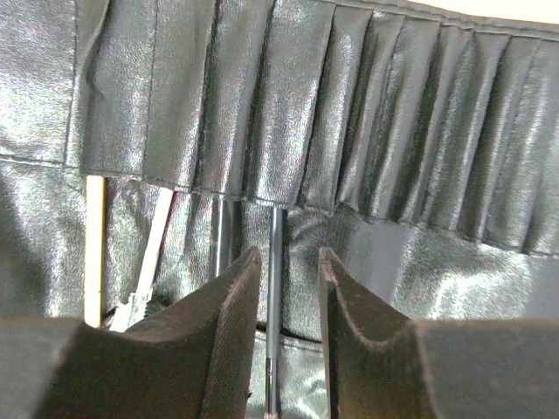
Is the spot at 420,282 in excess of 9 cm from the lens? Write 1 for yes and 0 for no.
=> 1
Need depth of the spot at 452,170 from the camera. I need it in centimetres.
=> I'd estimate 15.6 cm.
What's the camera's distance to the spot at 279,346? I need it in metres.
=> Around 0.176 m.
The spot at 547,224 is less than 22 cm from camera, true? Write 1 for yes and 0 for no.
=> 1
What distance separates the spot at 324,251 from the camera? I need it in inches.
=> About 5.4 in.
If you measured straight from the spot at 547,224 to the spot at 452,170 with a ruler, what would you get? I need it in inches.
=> 1.9 in
